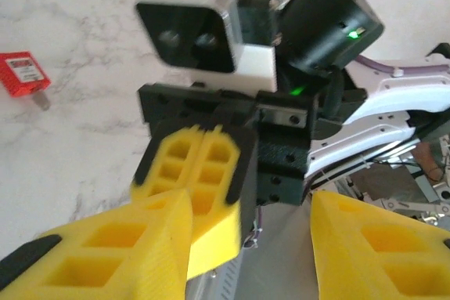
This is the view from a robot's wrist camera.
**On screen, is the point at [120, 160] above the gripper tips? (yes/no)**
Yes.

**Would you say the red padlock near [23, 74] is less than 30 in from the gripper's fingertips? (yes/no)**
Yes.

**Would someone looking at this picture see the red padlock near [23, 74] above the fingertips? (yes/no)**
Yes.

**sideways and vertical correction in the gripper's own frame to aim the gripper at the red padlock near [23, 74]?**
Left by 10.0 in, then down by 2.2 in.

